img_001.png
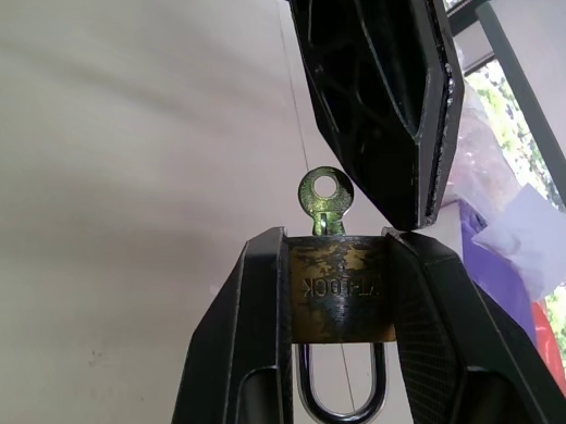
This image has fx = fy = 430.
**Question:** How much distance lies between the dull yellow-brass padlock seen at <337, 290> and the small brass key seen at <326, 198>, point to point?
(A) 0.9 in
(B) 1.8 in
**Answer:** (A)

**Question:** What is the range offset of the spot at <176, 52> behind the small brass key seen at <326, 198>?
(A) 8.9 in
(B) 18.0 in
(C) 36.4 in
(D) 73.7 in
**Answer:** (A)

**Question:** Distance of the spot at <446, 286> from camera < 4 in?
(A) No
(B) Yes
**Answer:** (B)

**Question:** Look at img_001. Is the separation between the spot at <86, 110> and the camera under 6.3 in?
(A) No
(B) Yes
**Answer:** (A)

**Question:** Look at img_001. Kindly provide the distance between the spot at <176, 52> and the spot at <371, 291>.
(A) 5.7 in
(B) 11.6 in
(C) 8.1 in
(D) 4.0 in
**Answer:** (B)

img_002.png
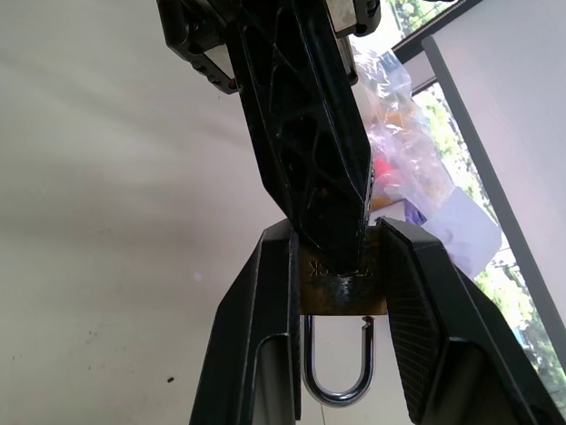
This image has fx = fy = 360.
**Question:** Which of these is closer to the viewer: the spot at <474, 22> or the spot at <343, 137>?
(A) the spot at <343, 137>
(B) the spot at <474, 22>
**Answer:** (A)

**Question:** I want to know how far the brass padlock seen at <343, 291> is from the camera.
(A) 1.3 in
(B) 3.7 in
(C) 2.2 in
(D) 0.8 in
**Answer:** (B)

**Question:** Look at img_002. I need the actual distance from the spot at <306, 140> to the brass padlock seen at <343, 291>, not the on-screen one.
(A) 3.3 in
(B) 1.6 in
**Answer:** (B)

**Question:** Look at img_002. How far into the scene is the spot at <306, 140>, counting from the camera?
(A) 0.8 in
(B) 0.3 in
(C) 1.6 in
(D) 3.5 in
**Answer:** (D)

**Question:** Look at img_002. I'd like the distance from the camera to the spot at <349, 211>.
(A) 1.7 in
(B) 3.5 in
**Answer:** (B)

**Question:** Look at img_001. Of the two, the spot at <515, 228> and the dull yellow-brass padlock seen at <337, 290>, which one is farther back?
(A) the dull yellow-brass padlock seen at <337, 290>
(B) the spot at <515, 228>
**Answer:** (B)

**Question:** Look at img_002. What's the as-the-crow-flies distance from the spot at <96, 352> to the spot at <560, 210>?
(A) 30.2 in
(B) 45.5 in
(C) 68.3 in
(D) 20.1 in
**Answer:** (A)

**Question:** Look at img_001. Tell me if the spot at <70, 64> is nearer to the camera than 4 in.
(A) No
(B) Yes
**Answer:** (A)

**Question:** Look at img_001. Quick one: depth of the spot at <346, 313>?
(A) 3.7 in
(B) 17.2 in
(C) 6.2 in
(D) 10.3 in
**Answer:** (A)

